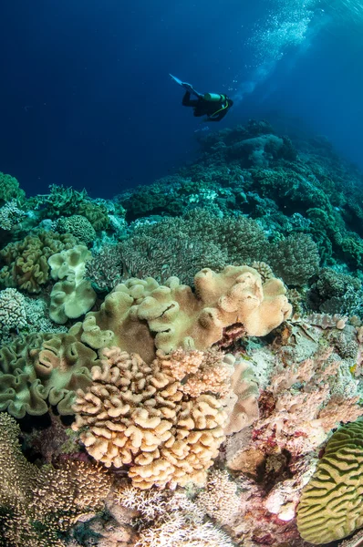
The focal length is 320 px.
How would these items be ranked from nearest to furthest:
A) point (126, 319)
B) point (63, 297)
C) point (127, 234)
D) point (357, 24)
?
point (126, 319), point (63, 297), point (127, 234), point (357, 24)

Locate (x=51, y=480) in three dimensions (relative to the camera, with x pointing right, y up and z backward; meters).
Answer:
(-1.02, -1.63, -2.51)

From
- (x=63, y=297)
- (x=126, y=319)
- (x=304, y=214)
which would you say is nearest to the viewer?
(x=126, y=319)

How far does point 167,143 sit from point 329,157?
2078 inches

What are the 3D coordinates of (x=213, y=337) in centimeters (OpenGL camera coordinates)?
(32, -64, -316)

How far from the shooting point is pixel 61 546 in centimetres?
256

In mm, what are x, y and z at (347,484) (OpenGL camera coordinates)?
(1670, -2119, -3199)

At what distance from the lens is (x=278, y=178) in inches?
572

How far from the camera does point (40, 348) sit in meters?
3.25

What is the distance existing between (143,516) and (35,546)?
35.0 inches

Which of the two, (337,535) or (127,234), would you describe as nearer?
(337,535)

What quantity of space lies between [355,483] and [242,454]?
1.12 metres

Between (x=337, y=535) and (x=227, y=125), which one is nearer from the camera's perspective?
(x=337, y=535)

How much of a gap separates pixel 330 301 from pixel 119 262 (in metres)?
4.73

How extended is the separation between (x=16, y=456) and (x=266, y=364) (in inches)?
104

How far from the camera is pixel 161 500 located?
2.71 metres

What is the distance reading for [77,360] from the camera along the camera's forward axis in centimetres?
322

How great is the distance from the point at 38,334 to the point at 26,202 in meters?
5.16

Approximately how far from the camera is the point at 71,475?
8.29ft

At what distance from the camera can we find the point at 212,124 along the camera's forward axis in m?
68.3

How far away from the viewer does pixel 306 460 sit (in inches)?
132

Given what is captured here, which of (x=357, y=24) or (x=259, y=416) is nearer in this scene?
(x=259, y=416)

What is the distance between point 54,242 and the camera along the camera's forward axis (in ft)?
17.2
